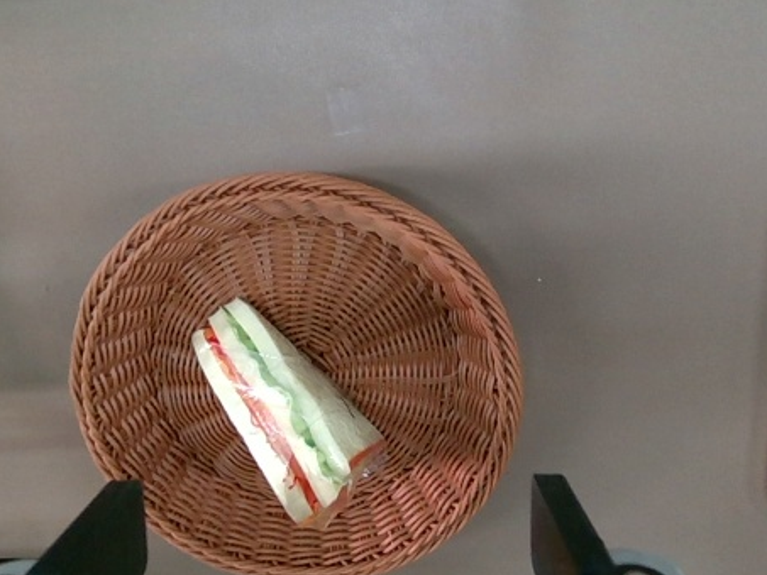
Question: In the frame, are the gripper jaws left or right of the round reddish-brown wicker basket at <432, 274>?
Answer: left

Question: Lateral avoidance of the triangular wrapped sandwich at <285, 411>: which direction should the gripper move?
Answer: right

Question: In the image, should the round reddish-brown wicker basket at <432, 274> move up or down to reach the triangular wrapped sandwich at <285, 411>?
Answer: down

